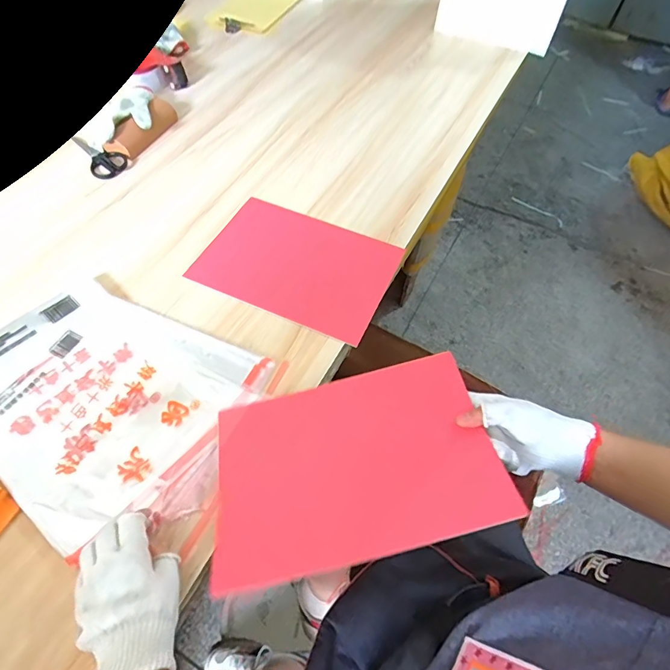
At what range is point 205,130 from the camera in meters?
0.905

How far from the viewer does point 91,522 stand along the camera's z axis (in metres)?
0.458

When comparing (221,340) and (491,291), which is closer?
(221,340)

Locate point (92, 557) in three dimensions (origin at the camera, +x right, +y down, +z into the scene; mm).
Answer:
(-225, 206, 401)

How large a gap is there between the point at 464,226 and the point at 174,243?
1571mm

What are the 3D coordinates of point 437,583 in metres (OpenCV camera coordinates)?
(0.113, 0.274, 0.476)

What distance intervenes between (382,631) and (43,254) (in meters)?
0.718

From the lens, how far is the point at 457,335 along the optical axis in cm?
161.2

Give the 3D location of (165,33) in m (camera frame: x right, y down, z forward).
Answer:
(-0.416, -0.742, 1.063)

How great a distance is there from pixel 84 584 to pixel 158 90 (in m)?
0.987

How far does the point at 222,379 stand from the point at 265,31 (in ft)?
3.566

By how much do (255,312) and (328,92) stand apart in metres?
0.617

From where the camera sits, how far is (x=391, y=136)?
2.956 feet

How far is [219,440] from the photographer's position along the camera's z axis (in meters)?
0.509

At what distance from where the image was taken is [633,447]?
16.17 inches

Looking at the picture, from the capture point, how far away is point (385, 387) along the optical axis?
1.710 feet

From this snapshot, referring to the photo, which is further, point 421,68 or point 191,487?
point 421,68

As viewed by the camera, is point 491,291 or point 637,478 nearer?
point 637,478

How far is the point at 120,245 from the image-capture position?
0.703 m

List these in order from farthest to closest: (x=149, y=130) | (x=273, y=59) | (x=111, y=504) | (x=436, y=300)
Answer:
(x=436, y=300) → (x=273, y=59) → (x=149, y=130) → (x=111, y=504)

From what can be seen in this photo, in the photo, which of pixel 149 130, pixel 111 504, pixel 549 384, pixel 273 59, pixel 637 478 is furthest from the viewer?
pixel 549 384

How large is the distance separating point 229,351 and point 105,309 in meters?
0.198

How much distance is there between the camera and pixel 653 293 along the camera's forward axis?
179.1 centimetres
